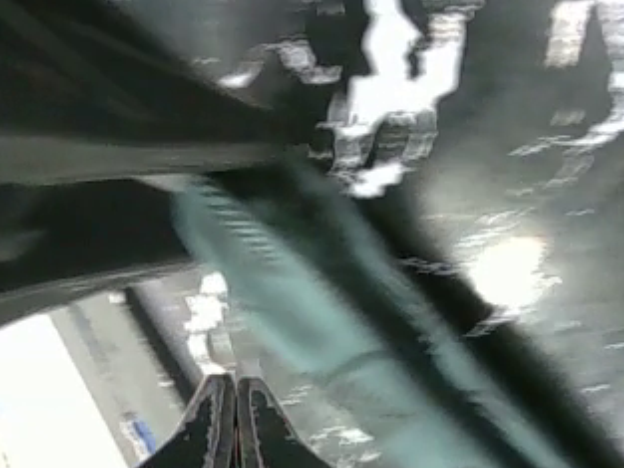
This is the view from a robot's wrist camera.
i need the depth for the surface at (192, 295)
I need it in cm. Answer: 29.7 cm
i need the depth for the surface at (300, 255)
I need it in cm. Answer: 19.5 cm
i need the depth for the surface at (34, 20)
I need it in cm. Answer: 18.4 cm
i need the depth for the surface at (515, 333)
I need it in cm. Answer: 16.7 cm
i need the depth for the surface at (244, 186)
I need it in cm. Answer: 20.6 cm
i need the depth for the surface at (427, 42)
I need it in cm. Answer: 16.4 cm
